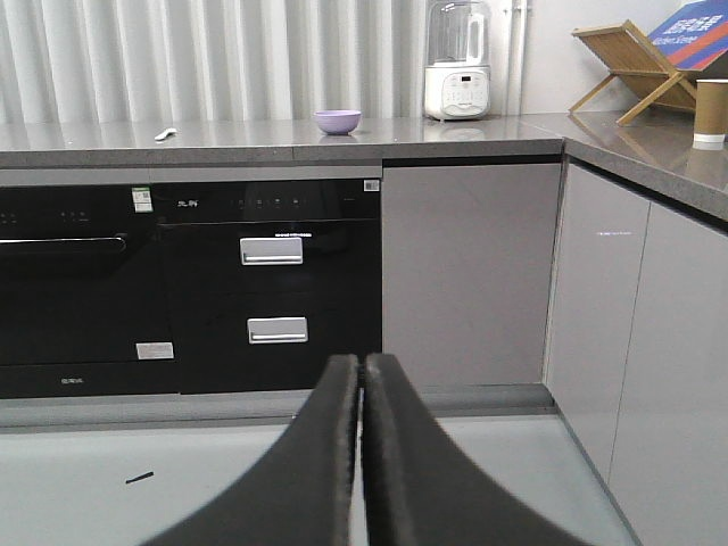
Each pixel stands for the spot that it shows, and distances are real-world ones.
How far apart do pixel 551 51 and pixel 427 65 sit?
41.5 centimetres

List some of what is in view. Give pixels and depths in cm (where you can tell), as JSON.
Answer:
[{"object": "wooden rack", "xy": [631, 68], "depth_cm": 171.6}, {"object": "pale spoon", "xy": [166, 135]}, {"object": "side counter", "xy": [660, 154]}, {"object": "grey countertop", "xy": [263, 141]}, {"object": "lavender bowl", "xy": [338, 121], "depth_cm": 150.6}, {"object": "black built-in units", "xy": [195, 286], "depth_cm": 151.9}]

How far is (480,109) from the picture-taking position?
1.778 meters

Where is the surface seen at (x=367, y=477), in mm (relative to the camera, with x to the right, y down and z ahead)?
(1, 41, 104)

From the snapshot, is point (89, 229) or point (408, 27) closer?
point (89, 229)

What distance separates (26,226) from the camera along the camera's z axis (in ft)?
4.756

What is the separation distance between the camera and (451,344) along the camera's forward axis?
5.250 ft

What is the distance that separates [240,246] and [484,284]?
66.1 centimetres

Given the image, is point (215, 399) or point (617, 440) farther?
point (215, 399)

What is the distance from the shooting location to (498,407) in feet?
5.512

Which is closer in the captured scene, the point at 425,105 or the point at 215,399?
the point at 215,399

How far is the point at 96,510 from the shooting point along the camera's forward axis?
1365 millimetres

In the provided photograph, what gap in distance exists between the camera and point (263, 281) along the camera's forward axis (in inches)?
59.87

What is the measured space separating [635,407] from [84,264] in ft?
4.411

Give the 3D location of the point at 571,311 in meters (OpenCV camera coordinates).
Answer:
(0.522, 0.140, 1.422)

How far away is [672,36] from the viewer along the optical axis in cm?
174.1

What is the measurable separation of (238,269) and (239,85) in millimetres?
773

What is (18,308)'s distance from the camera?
1.517 meters
